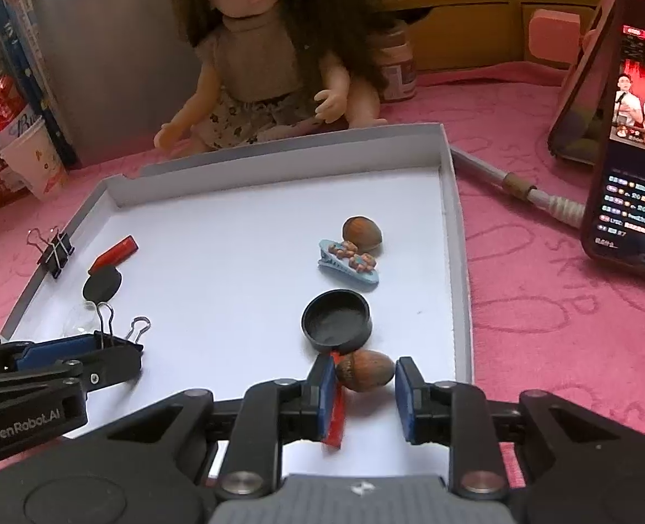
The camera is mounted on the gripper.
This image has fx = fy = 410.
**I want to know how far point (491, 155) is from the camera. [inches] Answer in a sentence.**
The z-distance from the camera to point (491, 155) is 10.9 inches.

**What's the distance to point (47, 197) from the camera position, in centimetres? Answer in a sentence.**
The camera sees point (47, 197) at a depth of 45.2 centimetres.

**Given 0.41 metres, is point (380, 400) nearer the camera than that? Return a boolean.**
True

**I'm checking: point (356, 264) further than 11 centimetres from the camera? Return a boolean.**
True

